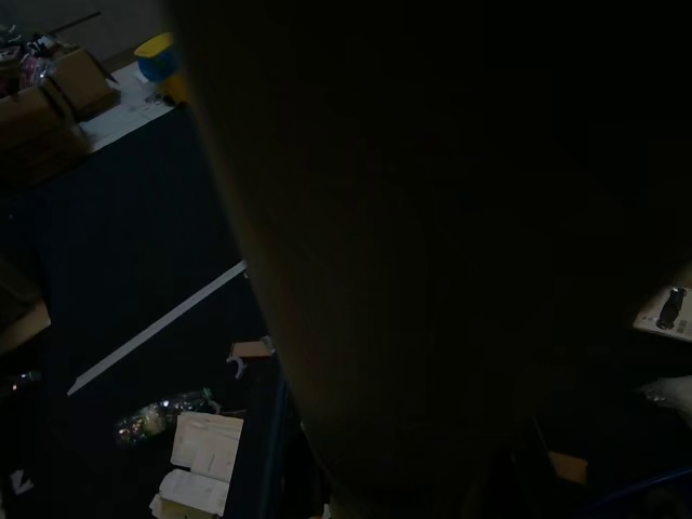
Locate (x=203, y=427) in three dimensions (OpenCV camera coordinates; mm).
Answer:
(-231, 270, 685)

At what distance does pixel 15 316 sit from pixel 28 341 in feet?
0.30

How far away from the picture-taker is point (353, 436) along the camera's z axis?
6.2cm

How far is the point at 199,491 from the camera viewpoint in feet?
2.07

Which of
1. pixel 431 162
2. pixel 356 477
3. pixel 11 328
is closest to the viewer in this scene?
pixel 431 162

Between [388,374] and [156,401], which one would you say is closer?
[388,374]

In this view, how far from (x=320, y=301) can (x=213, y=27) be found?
2.9 centimetres

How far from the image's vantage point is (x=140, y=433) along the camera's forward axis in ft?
2.31

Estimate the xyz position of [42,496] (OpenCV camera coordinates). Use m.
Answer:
(-0.500, 0.391, 0.701)

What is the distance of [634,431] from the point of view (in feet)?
1.91

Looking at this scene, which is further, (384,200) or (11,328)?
(11,328)

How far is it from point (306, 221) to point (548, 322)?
29 mm

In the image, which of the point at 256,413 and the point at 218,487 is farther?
the point at 218,487

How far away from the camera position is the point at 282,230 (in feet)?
0.15

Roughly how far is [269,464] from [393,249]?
39 millimetres

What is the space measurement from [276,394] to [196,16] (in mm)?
58

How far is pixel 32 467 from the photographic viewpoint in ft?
2.42

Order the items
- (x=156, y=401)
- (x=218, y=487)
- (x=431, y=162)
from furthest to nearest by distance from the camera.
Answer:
(x=156, y=401), (x=218, y=487), (x=431, y=162)

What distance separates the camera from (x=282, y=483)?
62 millimetres

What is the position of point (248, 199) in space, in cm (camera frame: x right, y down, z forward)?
(-1.1, -0.6, 4.6)

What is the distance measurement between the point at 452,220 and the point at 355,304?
14mm

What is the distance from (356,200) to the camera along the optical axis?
43mm

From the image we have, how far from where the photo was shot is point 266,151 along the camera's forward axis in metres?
0.04
